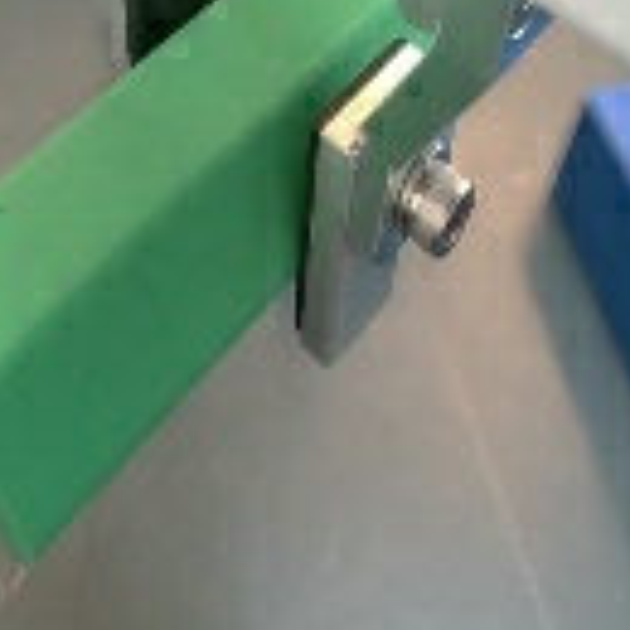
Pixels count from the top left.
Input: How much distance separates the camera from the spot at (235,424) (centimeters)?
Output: 33.0 centimeters
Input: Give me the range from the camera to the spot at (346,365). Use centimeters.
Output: 35.2 centimeters
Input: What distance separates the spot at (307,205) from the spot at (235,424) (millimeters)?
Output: 208 millimeters
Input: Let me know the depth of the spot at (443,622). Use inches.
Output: 11.8 inches
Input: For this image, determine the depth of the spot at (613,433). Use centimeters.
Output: 35.3 centimeters
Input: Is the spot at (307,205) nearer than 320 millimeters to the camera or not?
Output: Yep
